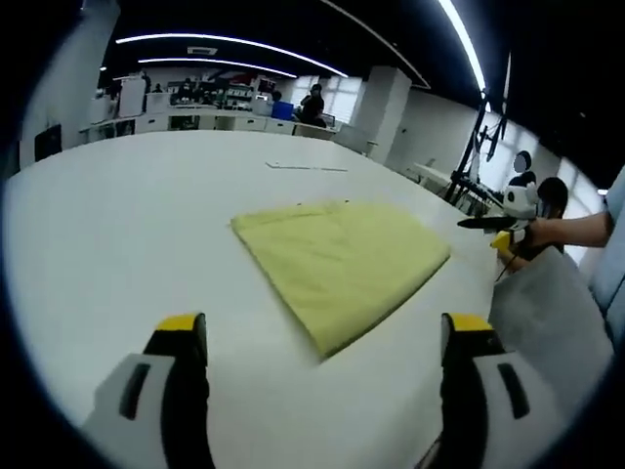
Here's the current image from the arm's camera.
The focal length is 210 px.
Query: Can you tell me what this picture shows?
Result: A wide-angle view from a gripper shows a folded yellow cloth on a large white table in a room with strip lights, with a person holding another gripper at the right.
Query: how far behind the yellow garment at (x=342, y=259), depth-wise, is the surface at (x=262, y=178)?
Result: Close to 17.1 cm.
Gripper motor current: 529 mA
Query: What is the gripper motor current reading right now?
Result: 529 mA
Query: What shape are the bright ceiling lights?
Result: Long, thin strips
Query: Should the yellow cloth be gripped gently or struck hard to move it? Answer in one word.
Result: Gently
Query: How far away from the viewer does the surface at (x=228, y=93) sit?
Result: That's 453.2 cm.
